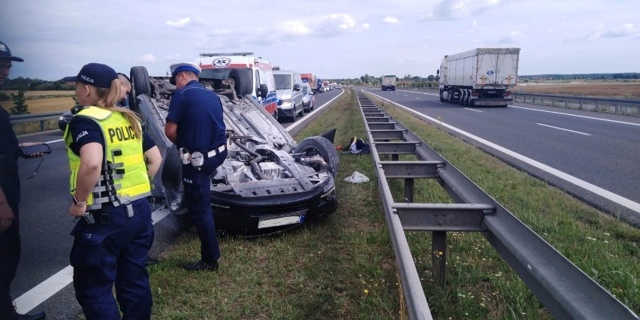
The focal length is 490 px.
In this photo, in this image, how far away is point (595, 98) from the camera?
2439 cm

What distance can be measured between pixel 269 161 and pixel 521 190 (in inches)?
139

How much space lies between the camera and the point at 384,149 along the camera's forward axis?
21.5 ft

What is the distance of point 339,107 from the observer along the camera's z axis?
95.9ft

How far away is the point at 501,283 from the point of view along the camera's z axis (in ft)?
12.3

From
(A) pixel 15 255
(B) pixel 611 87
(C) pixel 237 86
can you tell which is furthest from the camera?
(B) pixel 611 87

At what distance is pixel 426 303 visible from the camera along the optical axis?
2119 millimetres

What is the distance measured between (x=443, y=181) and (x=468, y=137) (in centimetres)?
982

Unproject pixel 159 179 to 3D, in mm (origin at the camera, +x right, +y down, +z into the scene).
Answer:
(-2073, 248, 6324)

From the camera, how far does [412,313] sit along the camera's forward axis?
6.96 feet

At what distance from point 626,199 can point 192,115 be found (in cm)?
568

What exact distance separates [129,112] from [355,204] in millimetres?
3882

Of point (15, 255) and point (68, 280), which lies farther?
point (68, 280)

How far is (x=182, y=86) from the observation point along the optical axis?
4.61 meters

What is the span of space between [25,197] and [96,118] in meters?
0.64

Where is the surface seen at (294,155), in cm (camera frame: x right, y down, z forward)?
(-37, -7, 689)

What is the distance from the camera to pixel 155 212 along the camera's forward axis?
652cm

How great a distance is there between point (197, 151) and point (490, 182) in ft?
15.3

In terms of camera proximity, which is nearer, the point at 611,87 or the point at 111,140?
the point at 111,140

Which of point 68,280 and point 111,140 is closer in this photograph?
point 111,140

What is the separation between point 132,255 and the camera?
3.13 meters

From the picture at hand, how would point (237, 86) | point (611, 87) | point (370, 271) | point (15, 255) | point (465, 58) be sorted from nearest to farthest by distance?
point (15, 255), point (370, 271), point (237, 86), point (465, 58), point (611, 87)

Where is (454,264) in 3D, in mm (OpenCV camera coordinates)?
(1141, 887, 4141)
